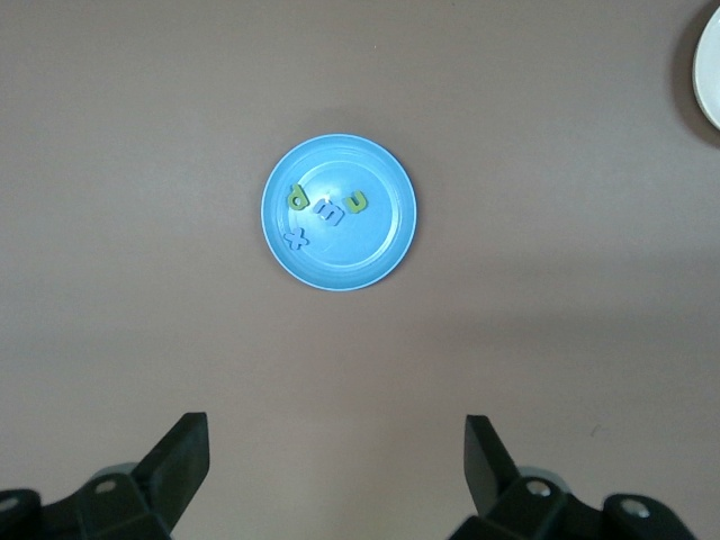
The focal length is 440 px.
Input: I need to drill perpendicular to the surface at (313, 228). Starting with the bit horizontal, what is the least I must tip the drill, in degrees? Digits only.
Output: 89
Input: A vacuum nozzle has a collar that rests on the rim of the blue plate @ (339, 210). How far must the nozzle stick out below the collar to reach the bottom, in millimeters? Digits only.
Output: 17
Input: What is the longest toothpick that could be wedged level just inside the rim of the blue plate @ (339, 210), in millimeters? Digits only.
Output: 188
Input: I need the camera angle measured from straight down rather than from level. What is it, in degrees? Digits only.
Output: 7
